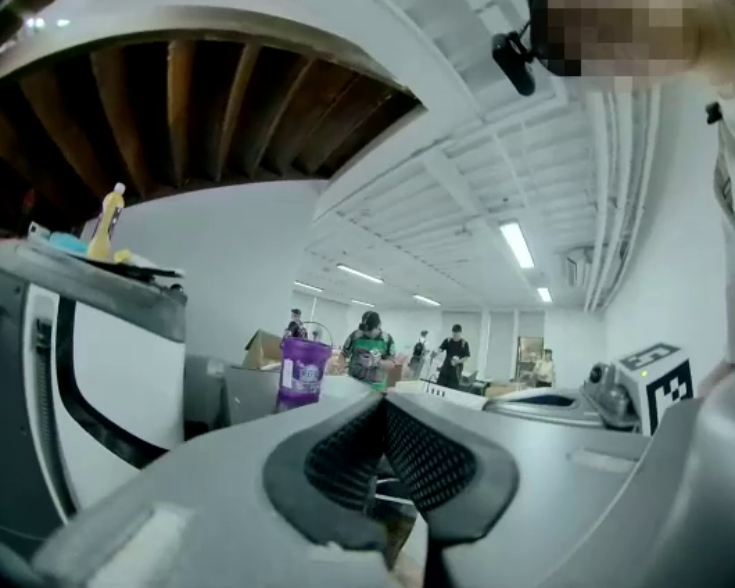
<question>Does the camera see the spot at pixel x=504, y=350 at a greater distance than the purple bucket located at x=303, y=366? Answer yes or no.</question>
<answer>yes</answer>
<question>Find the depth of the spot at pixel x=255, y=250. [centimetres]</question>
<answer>Somewhere near 161.7 centimetres.</answer>
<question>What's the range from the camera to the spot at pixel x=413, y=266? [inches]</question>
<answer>The camera is 160.7 inches from the spot at pixel x=413, y=266.</answer>
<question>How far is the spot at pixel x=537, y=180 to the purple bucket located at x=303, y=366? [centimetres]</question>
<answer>Estimated: 227.0 centimetres.</answer>
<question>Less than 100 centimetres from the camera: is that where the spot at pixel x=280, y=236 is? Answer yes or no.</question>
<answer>no</answer>
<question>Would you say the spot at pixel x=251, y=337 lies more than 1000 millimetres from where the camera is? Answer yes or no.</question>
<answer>yes</answer>
